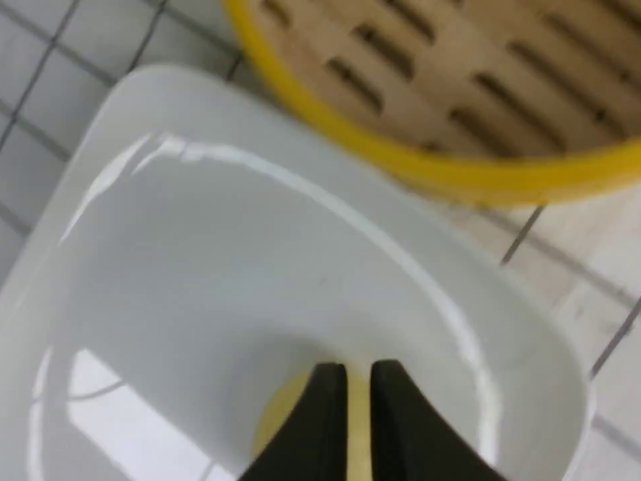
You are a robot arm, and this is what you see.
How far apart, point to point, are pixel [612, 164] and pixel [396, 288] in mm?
Roughly 99 mm.
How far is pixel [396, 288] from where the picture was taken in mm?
Roughly 244 mm.
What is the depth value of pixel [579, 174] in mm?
Roughly 173 mm.
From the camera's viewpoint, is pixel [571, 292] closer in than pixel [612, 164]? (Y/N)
N.
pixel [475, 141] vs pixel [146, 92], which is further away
Pixel [146, 92].
